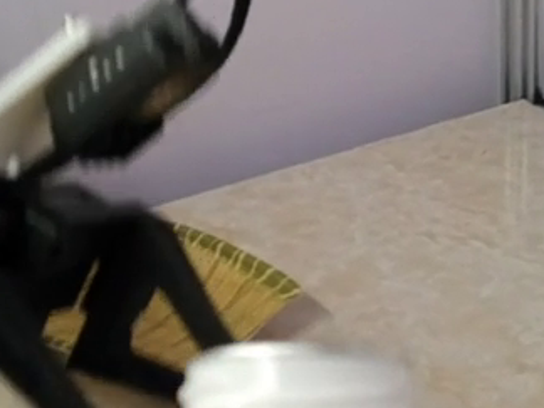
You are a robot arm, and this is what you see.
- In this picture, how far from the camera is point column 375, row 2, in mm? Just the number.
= 897
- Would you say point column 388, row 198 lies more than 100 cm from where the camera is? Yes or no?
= No
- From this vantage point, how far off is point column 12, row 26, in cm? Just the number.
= 75.4
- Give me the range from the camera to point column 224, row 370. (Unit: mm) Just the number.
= 82
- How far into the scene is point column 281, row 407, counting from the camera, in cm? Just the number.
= 7.8
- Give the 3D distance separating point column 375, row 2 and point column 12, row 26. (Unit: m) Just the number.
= 0.379
